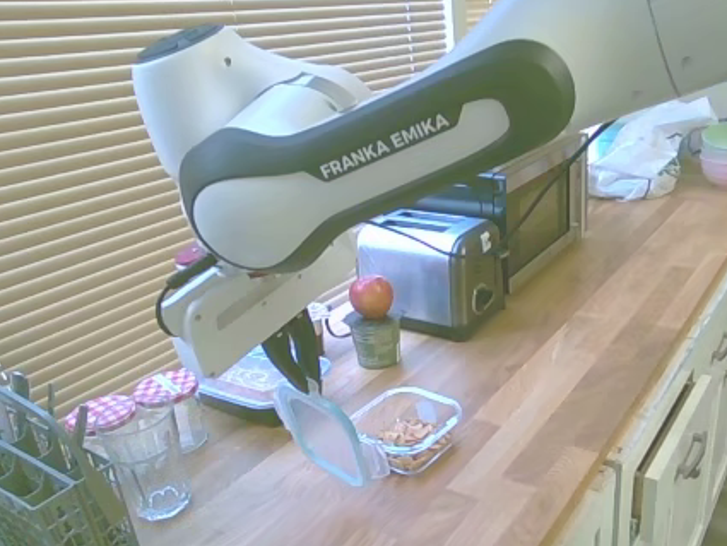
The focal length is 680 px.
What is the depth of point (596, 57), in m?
0.358
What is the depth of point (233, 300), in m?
0.571
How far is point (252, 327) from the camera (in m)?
0.594
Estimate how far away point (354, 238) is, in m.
0.660
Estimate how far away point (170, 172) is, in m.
0.506
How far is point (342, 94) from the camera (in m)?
0.470
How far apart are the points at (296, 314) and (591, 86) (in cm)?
37.7
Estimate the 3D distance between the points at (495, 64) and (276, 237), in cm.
16.6
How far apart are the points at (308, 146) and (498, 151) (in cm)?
10.8
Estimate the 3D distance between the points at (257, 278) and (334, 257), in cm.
9.4
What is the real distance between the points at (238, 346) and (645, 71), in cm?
39.9
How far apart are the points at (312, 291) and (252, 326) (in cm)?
7.1
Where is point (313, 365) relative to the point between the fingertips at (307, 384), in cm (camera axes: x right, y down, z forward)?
1.1, -2.0, -1.8
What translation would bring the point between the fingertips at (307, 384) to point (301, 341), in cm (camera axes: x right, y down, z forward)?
0.5, -4.5, -4.3
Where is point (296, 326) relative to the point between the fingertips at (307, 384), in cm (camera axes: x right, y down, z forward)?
0.3, -6.0, -5.5
